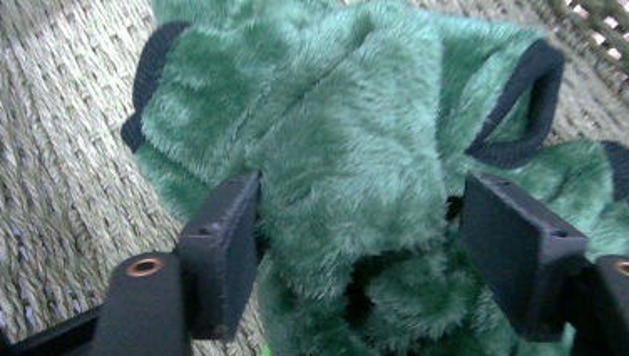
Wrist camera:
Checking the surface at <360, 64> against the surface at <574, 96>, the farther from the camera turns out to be the surface at <574, 96>.
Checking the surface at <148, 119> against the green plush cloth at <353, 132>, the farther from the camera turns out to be the surface at <148, 119>.
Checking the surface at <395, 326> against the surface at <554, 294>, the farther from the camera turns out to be the surface at <395, 326>.
